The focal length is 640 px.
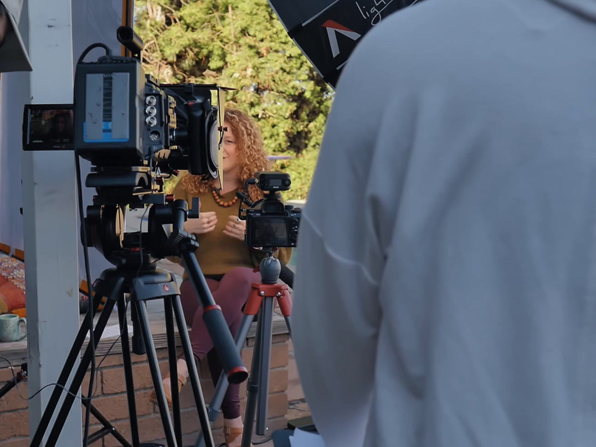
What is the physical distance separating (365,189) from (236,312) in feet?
7.70

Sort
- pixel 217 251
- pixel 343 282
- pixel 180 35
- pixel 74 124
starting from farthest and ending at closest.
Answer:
pixel 180 35 → pixel 217 251 → pixel 74 124 → pixel 343 282

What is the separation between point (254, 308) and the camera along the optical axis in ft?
7.89

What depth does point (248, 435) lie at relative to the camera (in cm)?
237

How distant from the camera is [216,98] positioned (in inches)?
66.8

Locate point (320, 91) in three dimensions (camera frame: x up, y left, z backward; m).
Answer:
(2.68, -0.46, -12.91)

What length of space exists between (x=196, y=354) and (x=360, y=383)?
2.26 m

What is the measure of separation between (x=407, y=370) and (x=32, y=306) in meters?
1.32

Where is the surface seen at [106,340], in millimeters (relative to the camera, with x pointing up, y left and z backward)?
(-510, 836, -2745)

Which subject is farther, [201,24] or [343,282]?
[201,24]

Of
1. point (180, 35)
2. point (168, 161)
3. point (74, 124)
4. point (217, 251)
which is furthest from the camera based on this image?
point (180, 35)

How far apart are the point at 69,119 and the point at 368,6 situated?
1590mm

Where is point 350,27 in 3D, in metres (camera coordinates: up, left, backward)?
(0.81, -0.21, -2.63)

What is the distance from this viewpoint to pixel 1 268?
363cm

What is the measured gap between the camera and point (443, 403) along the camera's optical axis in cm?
64

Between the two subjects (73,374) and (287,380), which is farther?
(287,380)

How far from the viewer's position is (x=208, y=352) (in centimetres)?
300

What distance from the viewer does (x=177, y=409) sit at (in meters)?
1.87

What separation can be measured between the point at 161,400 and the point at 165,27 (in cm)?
1137

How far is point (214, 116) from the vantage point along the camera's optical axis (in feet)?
5.30

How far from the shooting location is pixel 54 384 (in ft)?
5.44

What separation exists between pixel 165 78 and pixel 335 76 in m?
9.85

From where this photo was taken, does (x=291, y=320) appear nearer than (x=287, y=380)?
Yes
